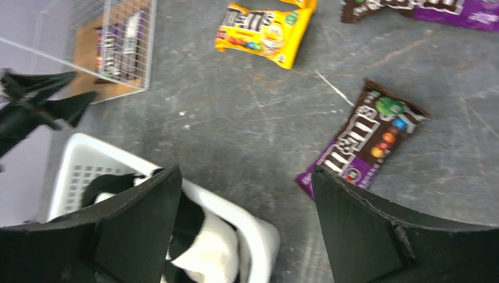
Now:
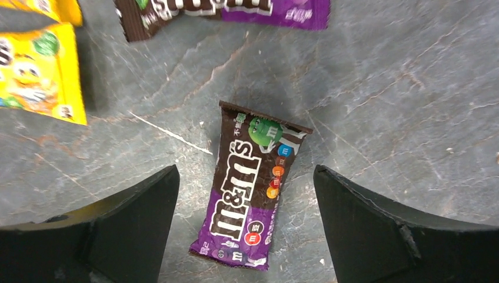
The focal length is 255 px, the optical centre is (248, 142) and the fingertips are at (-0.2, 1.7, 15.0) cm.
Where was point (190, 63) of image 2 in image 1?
[374, 46]
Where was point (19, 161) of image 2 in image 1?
[236, 87]
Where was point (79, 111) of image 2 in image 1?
[289, 60]
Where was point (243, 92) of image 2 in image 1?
[407, 73]
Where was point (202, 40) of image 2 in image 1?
[389, 32]
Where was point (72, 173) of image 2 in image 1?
[262, 101]
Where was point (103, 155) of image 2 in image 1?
[286, 95]
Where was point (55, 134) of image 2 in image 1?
[264, 75]
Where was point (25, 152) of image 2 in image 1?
[242, 82]
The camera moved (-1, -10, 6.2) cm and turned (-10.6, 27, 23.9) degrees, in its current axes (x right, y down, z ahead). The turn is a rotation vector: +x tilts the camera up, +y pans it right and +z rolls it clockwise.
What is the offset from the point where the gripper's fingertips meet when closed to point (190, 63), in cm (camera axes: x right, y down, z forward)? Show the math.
In image 1: (374, 46)
Lens distortion: small
Corrected for the turn = (374, 46) rotated by (10.6, -27, -23.9) degrees = (194, -22)
Parallax in y = -22 - 63 = -85 px
Pixels from centre = -22 - 142 = -164 px
Depth = (focal length * move down - pixels from centre * move ahead) / parallax = (255 * (-10) - (-164) * 6.2) / (-85) = (-2550 - (-1016.8)) / (-85) = -1533.2 / (-85) = 18.0 cm
Right of the camera = (x - centre x) * depth / focal length = (190 - 248) * 18.0 / 255 = -4.1 cm
Down from the camera = (y - centre y) * depth / focal length = (63 - 142) * 18.0 / 255 = -5.6 cm
Offset = (right, down, depth) - fingertips = (-4.1, -5.6, 18.0) - (-0.2, 1.7, 15.0) = (-3.9, -7.3, 3.0) cm
If I closed now, would that point be between the fingertips? no
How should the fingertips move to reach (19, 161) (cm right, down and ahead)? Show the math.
In image 1: (236, 87)
Lens distortion: small
Corrected for the turn = (236, 87) rotated by (10.6, -27, -23.9) degrees = (61, 62)
Parallax in y = 62 - 161 = -99 px
Pixels from centre = 62 - 142 = -80 px
Depth = (focal length * move down - pixels from centre * move ahead) / parallax = (255 * (-10) - (-80) * 6.2) / (-99) = (-2550 - (-496)) / (-99) = -2054 / (-99) = 20.7 cm
Right of the camera: about -18.8 cm
Down from the camera: about 1.6 cm
Offset = (right, down, depth) - fingertips = (-18.8, 1.6, 20.7) - (-0.2, 1.7, 15.0) = (-18.6, -0.1, 5.7) cm
If I closed now, would that point be between the fingertips? no
